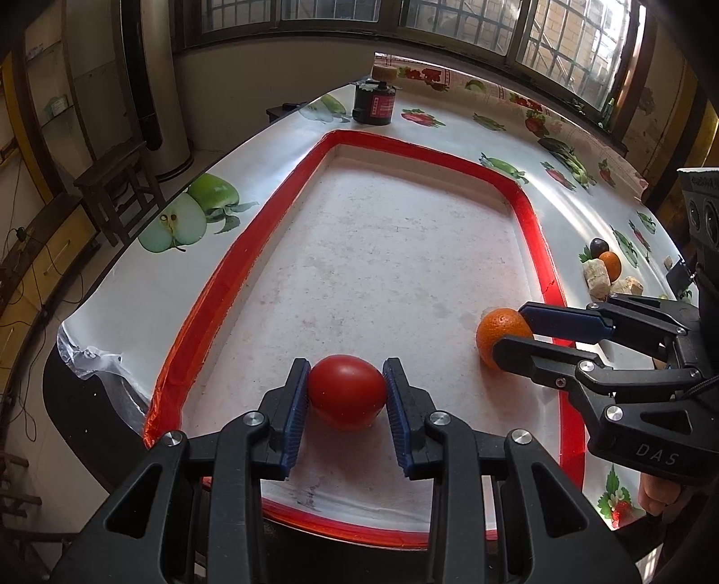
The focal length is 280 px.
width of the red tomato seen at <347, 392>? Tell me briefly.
Maybe 32 millimeters.
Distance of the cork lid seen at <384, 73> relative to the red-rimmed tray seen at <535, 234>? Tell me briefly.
Somewhere around 282 millimeters.
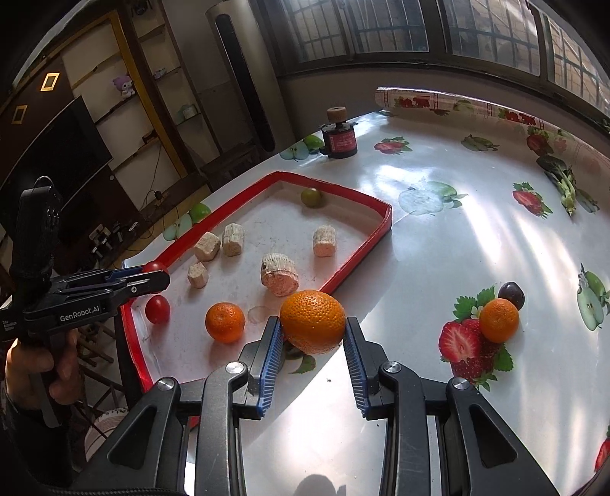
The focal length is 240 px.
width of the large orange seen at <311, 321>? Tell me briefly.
Maybe 30 millimeters.
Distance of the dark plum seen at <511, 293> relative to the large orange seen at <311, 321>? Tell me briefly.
Somewhere around 174 millimeters.
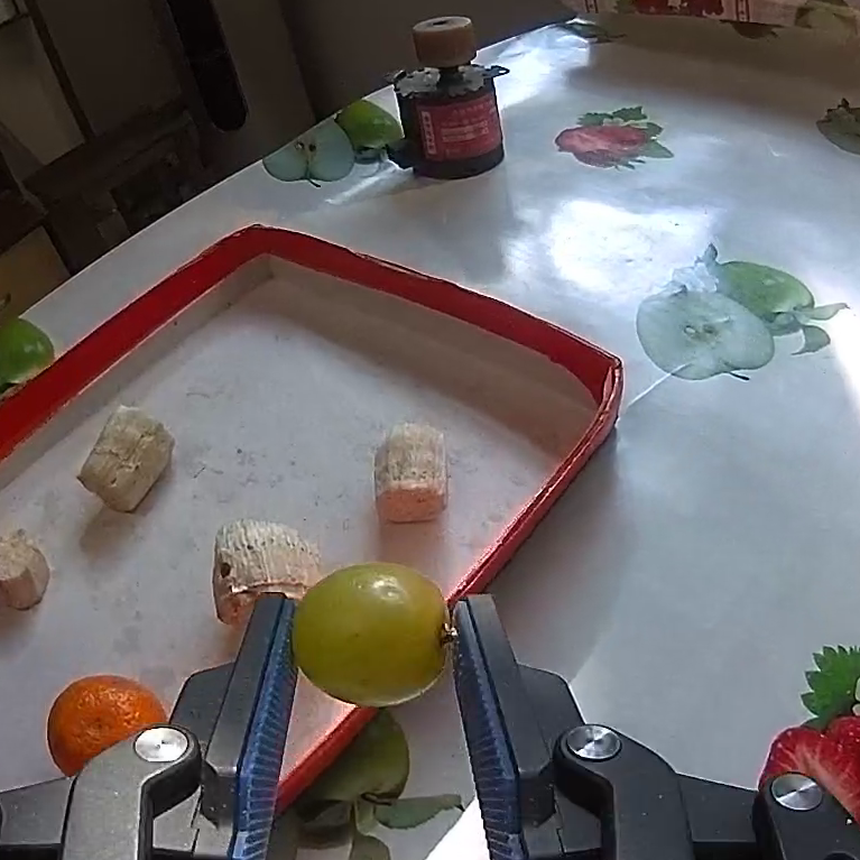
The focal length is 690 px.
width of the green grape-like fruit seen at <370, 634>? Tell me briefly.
Maybe 26 millimeters.
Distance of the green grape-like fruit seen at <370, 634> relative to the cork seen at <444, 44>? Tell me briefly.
Somewhere around 328 millimeters.
